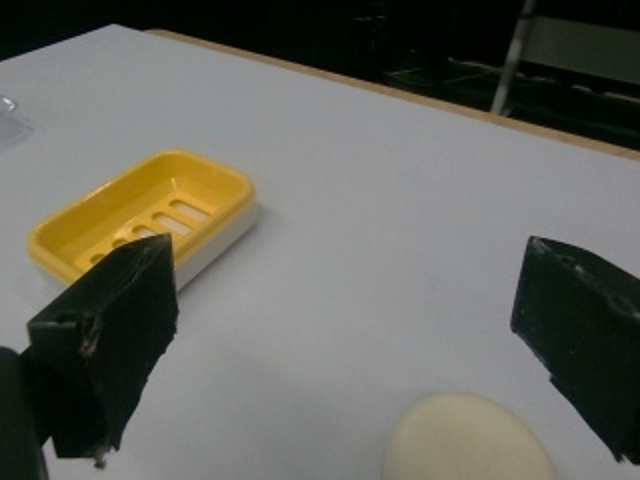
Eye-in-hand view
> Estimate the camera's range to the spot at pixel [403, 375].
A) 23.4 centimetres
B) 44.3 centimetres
A
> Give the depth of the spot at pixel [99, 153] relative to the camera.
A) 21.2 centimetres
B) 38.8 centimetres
B
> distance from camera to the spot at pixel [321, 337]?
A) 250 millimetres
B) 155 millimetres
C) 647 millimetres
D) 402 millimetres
A
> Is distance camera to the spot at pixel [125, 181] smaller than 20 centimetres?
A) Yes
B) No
B
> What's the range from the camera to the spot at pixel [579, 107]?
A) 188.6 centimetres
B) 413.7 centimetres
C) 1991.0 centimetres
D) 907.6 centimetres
A
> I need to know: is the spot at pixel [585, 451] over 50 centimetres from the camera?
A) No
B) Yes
A
